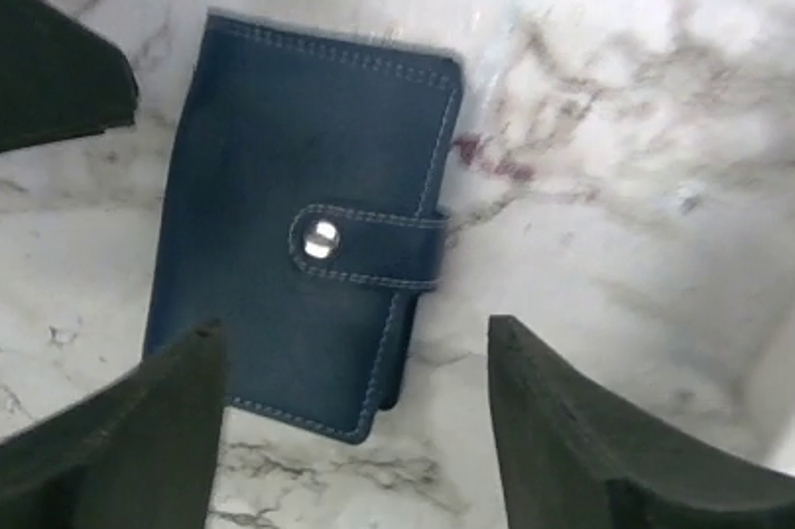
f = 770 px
the card holder seen at (305, 223) forward separation from the fingertips along the gripper's axis:
5.5 cm.
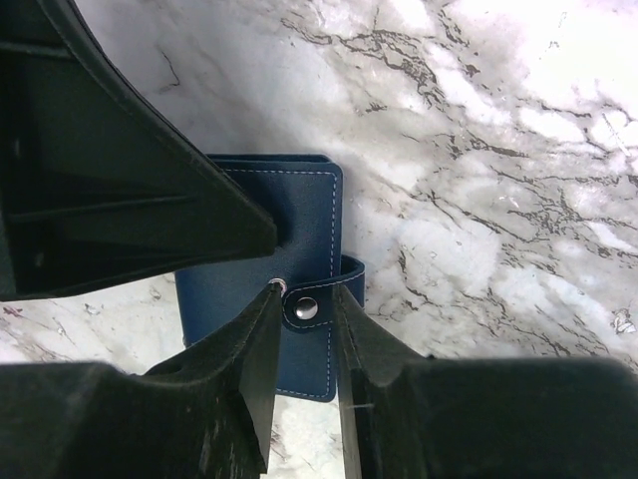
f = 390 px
the navy card holder seen at (297, 189) forward separation from the fingertips along the gripper's axis:
3.1 cm.
